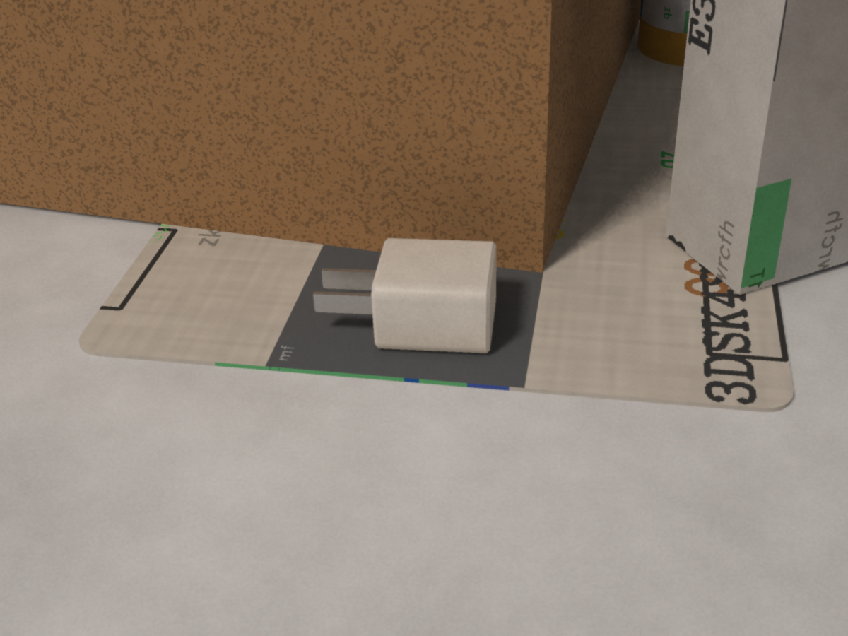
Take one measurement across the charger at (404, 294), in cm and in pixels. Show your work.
Actual span ≈ 3.3 cm
Endpoints: (402, 348), (407, 239)
Span in the image = √((407 − 402)² + (348 − 239)²) = 109 px
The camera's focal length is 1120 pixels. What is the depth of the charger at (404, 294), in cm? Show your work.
Depth = focal length × actual span / span in the image = 1120 × 3.3 / 109 = 33.9 cm
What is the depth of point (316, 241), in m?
0.375
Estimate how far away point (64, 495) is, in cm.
28.1
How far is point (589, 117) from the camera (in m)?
0.415
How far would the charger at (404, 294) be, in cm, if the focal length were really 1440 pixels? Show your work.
Depth = focal length × actual span / span in the image = 1440 × 3.3 / 109 = 43.6 cm
